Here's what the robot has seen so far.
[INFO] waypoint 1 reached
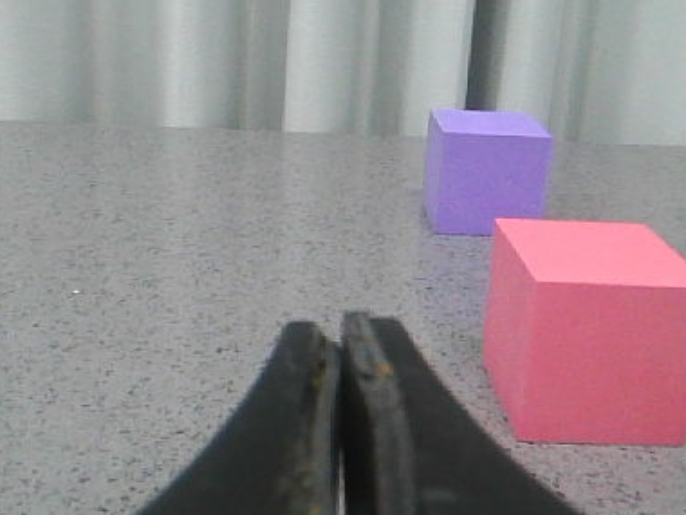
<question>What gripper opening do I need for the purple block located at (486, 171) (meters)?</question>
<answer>0.07 metres</answer>
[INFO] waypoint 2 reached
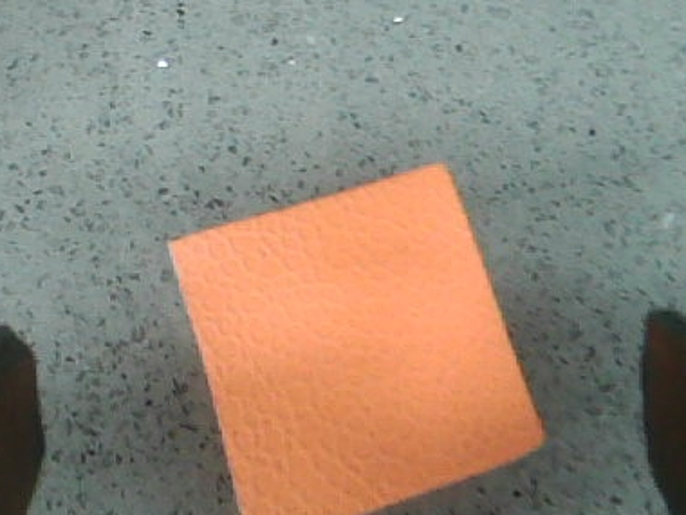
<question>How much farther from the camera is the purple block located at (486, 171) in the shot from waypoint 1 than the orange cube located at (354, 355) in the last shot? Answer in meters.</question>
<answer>0.33 metres</answer>
